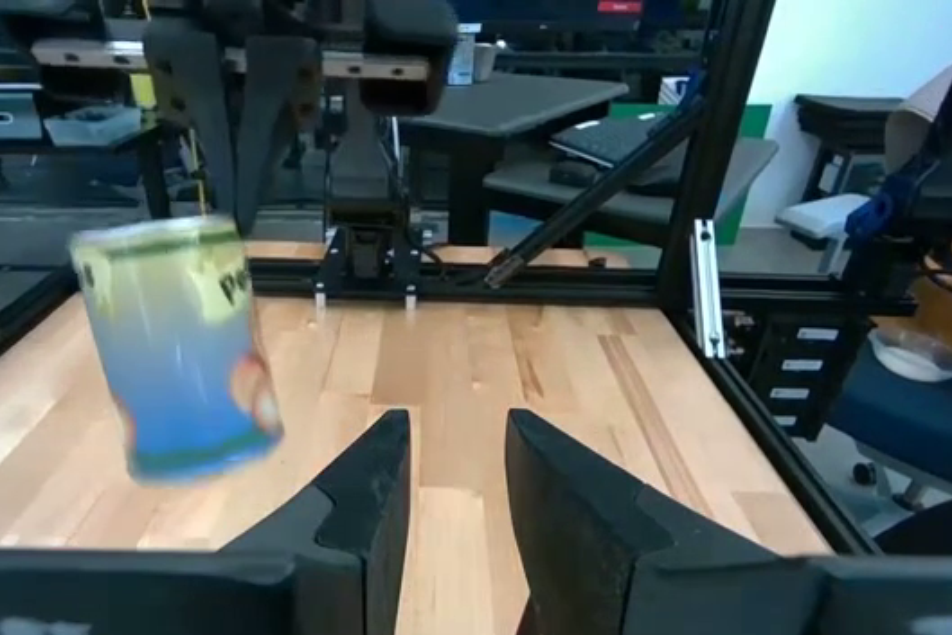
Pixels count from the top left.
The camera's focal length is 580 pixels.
### tool tip to the cylindrical tin @ (162, 268), distance please
1: 14.6cm
2: 46.5cm
3: 26.1cm
4: 8.2cm
1: 14.6cm

